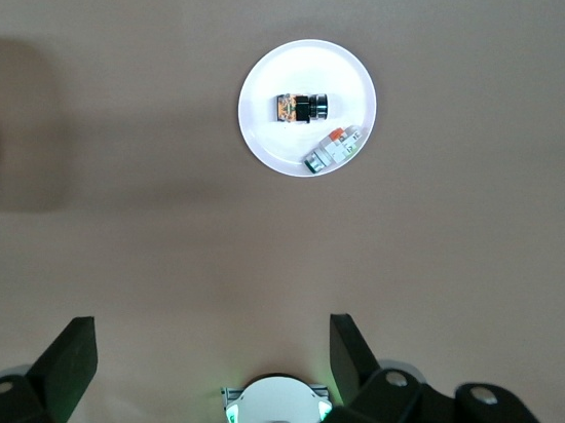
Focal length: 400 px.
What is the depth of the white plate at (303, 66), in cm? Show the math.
True size ≈ 18.4 cm
Opposite edges: (307, 39), (307, 176)
Apparent size = 176 - 39 = 137 px
Distance = focal length * true size / apparent size = 400 * 18.4 / 137 = 53.7 cm
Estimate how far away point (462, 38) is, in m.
0.513
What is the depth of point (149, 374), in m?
0.706
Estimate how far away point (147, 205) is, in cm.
60.4
